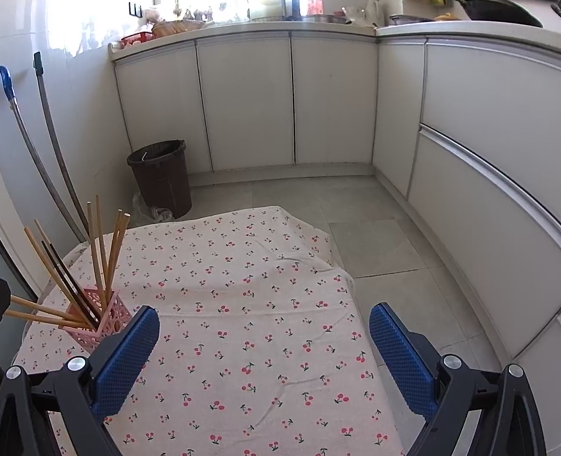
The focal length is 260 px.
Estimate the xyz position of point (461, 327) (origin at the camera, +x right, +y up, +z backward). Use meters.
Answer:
(0.526, -0.279, -0.584)

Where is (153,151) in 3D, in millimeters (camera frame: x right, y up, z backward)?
(-570, 350, -1055)

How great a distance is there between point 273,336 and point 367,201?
0.939 m

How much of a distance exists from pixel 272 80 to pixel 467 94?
783 mm

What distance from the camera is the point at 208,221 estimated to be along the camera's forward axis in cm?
56.7

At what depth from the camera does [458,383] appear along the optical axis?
0.172 feet

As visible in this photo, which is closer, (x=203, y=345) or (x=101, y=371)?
(x=101, y=371)

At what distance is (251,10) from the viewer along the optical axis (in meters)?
1.133

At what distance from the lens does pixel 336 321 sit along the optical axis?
36.2 centimetres

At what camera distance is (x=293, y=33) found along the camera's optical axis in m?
0.888

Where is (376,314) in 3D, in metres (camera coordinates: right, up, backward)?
(0.042, -0.037, -0.104)

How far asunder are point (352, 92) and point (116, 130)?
42.79 inches

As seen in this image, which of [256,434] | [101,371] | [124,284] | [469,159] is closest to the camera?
[101,371]

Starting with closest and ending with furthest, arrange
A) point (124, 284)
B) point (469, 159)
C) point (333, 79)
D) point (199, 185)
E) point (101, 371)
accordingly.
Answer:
1. point (101, 371)
2. point (124, 284)
3. point (469, 159)
4. point (333, 79)
5. point (199, 185)

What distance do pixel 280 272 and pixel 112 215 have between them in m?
0.853

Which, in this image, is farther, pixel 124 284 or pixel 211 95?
pixel 211 95

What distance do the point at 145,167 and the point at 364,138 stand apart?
3.290 ft

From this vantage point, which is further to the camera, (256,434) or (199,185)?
(199,185)

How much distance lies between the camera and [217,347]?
33.0 cm

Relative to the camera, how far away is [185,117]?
1.059 metres

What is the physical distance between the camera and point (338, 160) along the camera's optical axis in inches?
49.96

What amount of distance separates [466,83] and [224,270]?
0.773 metres

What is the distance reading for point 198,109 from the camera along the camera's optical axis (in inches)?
41.18
